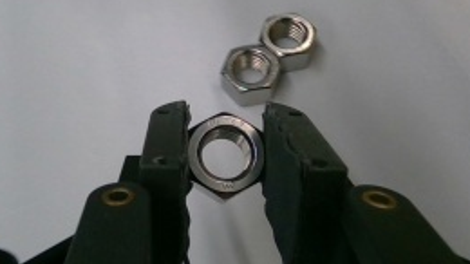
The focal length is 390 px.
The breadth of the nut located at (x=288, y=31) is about 20 mm.
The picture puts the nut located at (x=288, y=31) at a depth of 159 mm.
